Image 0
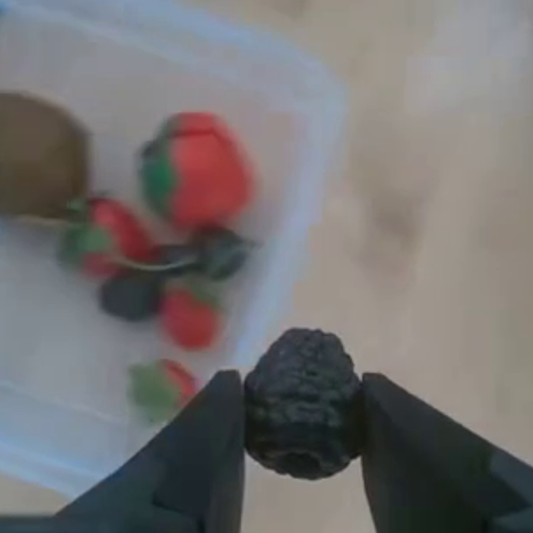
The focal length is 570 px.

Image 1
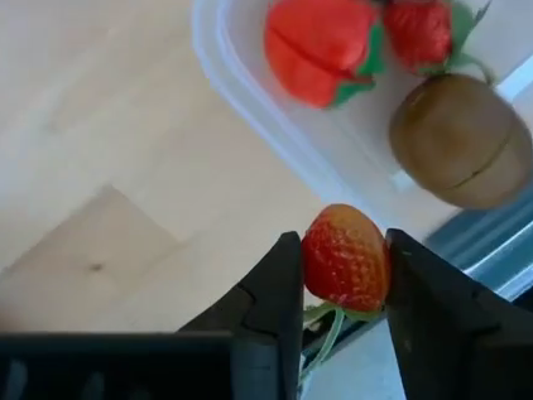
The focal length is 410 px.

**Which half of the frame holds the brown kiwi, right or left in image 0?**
left

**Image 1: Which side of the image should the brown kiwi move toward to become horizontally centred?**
left

